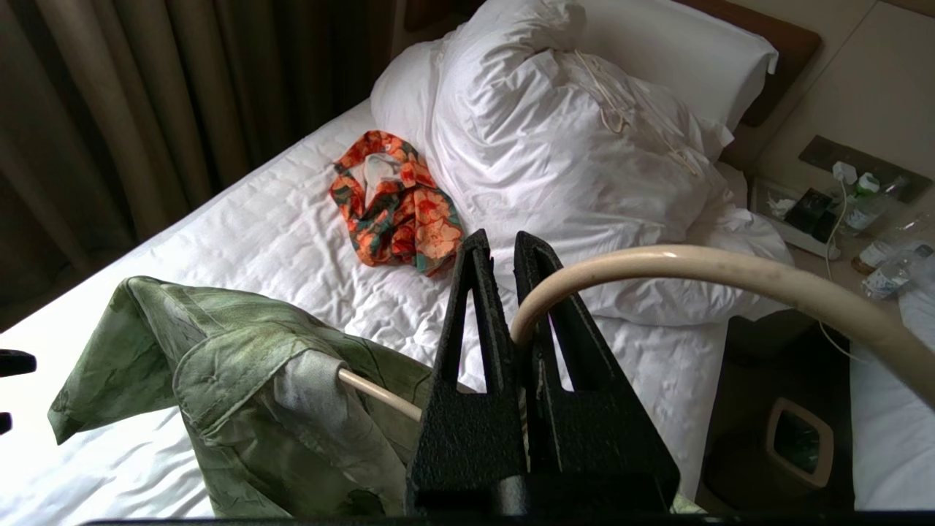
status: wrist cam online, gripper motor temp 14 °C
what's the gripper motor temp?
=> The gripper motor is at 14 °C.
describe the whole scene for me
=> A black gripper holds a cream-colored curved rod over a bed with white sheets and a bunched-up white duvet. A green garment is draped on the near end of the rod, and an orange floral cloth lies crumpled on the bed. There are dark curtains on the left, and on the right a nightstand area with bottles, a charger cable and a bin on the floor.
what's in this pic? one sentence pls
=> A black two-finger gripper holds a pale curved rod with a green garment on it above an unmade white bed where an orange floral cloth is lying.
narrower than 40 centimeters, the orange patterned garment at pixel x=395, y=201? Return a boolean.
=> True
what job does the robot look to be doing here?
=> Handling clothes with a hanger
